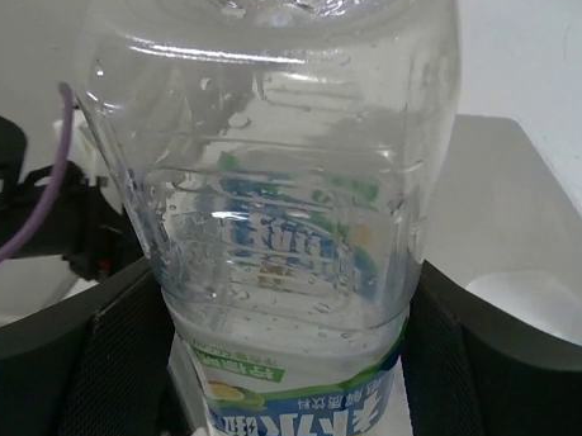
Q1. Depth reading at the surface at (18, 52)? No need to be exact.
A1. 65 centimeters

Q2. How do the surface at (339, 333) and the surface at (474, 337) compare, which is closer to the camera?
A2. the surface at (474, 337)

Q3. I'm trying to tell which is farther from the camera, the surface at (131, 233) or the surface at (74, 375).
A3. the surface at (131, 233)

Q4. In three-dimensional space, how far apart are the surface at (131, 233) and the surface at (74, 375)? No need to be exact.
A4. 36 centimeters

Q5. Give the depth of the surface at (581, 143) relative to the camera. No need to be exact.
A5. 46 centimeters

Q6. What is the direct line distance between the surface at (339, 333) and the surface at (581, 143)? No need to be exact.
A6. 45 centimeters

